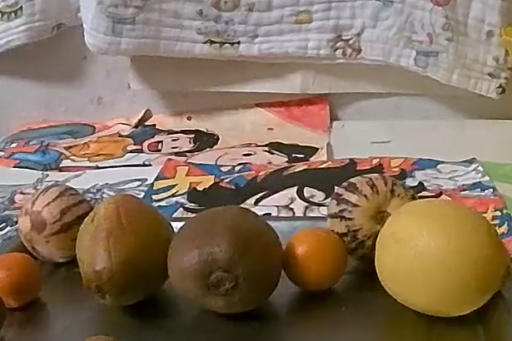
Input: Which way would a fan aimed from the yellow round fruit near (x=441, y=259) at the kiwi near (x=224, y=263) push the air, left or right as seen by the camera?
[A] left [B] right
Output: [A] left
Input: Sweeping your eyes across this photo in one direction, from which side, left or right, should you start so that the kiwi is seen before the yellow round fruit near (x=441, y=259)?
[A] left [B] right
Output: [A] left
